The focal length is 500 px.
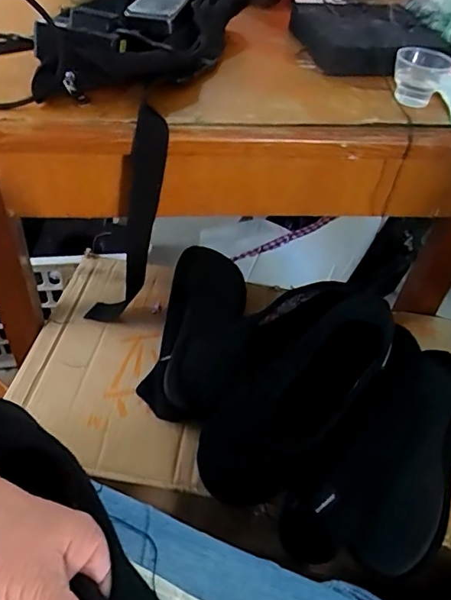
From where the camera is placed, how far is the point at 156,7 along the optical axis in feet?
1.656

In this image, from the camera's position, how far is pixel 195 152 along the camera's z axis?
467mm

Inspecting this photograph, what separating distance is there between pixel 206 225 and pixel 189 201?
594mm

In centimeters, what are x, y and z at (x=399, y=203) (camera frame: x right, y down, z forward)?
(19.3, -10.7, 55.5)

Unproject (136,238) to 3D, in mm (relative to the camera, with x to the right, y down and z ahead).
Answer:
(-96, -66, 537)

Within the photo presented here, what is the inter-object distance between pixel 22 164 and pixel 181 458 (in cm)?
34.2

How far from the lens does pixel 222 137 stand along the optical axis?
18.19 inches

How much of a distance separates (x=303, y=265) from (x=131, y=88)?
597 mm

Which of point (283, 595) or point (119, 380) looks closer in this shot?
point (283, 595)

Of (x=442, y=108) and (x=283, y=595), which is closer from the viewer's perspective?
(x=283, y=595)

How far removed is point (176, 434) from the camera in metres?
0.551

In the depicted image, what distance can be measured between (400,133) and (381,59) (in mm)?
102

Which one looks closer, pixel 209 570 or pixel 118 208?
pixel 209 570

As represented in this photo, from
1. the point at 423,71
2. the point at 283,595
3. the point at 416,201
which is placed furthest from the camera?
the point at 416,201

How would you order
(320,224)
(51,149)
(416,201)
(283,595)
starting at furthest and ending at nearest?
(320,224), (416,201), (51,149), (283,595)

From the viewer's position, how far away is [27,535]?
24.4 centimetres

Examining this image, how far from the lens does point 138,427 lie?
55.6 cm

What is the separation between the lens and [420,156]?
0.499 metres

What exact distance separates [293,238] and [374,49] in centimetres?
52.1

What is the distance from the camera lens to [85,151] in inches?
17.97

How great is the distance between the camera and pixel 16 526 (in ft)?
0.802

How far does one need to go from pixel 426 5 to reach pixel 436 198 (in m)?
0.224

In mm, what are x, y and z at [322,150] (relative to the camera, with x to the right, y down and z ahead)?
(92, -143, 475)
